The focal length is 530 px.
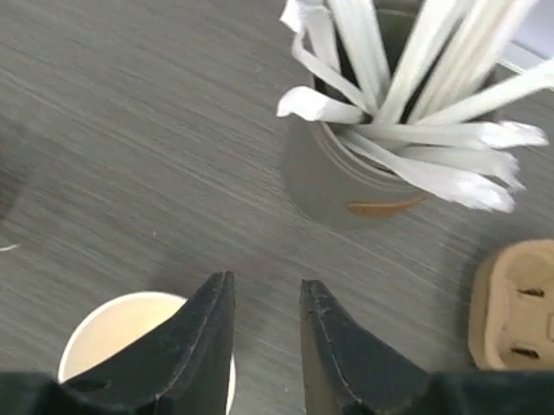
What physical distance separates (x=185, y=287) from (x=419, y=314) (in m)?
0.180

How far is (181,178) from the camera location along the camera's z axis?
1.361 feet

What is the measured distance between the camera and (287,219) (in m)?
0.415

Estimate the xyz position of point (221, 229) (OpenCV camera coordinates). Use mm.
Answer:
(-43, 17, 409)

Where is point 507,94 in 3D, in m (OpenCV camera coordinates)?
(0.113, -0.055, 0.263)

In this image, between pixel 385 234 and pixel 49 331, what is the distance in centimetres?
26.3

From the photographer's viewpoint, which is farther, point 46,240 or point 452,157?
point 46,240

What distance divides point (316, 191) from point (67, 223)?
0.191 metres

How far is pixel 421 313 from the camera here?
16.07 inches

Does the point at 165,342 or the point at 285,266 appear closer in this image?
the point at 165,342

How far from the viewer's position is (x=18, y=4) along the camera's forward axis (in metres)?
0.434

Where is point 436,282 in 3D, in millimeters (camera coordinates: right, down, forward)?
(124, 59, 414)

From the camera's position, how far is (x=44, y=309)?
38.5cm

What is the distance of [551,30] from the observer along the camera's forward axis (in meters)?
0.455

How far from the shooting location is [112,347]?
266mm

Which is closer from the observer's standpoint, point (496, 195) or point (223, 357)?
point (223, 357)

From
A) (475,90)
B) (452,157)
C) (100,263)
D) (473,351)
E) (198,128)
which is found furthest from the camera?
(198,128)

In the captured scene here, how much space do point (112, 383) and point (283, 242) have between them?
1.107 feet

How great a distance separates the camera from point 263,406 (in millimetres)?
383

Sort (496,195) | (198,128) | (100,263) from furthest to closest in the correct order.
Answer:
(198,128)
(100,263)
(496,195)

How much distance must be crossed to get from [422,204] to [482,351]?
12.8cm

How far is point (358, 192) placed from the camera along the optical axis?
0.304m

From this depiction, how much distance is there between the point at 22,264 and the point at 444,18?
12.94 inches
